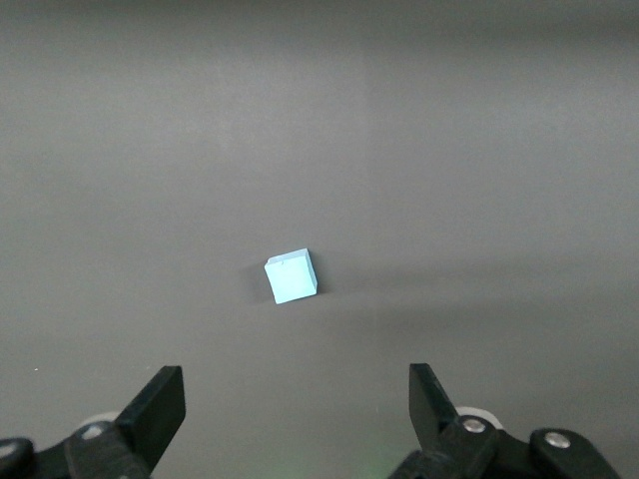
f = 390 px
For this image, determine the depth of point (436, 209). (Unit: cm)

~59.1 cm.

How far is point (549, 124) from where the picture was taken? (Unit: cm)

~56.8 cm.

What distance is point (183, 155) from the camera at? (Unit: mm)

~580 mm.

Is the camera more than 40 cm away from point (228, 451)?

Yes.

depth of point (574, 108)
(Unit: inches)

~22.2 in.

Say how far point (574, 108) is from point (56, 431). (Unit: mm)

~988 mm.

